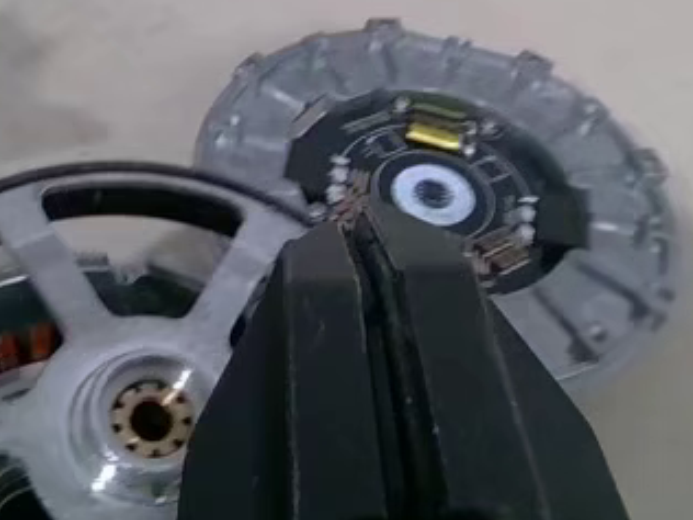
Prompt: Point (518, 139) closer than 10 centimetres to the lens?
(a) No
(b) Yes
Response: a

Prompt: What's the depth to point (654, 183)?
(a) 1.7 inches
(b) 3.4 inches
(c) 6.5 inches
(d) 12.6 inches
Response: c

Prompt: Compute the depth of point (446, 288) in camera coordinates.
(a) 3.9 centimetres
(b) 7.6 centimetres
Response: b

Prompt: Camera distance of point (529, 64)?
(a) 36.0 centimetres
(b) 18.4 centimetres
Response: b

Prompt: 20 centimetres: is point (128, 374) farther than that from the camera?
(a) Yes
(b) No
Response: b

